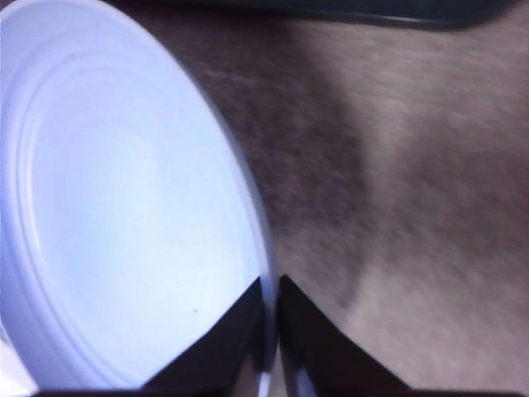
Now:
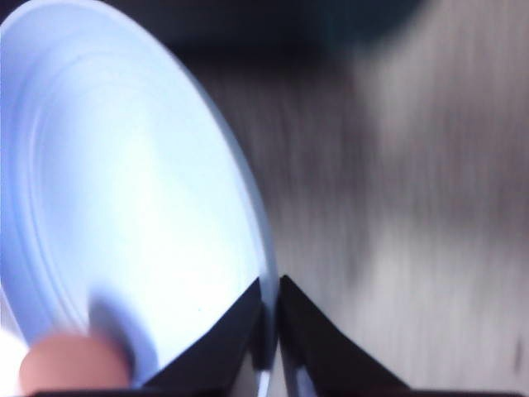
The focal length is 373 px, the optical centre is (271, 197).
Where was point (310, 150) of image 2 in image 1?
[366, 117]
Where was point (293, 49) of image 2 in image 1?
out of view
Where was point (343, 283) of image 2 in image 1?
[381, 272]
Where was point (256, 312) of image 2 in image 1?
on the gripper
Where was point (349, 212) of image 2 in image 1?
[402, 192]
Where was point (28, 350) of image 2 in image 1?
out of view
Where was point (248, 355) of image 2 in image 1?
on the gripper
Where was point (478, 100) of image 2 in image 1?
out of view
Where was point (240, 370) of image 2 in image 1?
on the gripper
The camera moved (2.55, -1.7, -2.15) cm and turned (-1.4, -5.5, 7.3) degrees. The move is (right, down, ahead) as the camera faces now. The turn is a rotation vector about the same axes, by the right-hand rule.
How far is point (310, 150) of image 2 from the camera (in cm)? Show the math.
Match in image 1: (366, 117)
Lens distortion: small
Corrected for the turn = (366, 117) rotated by (1.4, 5.5, -7.3) degrees = (394, 91)
Disparity in x = 394 - 310 = 84 px
Pixels from centre = 394 - 271 = 123 px
Depth = (focal length * move right - pixels from centre * move ahead) / disparity = (373 * 2.55 - 123 * (-2.15)) / 84 = (951.15 - (-264.45)) / 84 = 1215.6 / 84 = 14.5 cm
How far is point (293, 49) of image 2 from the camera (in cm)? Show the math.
Match in image 1: out of view, so can't triangulate
Estimated depth: about 13.8 cm
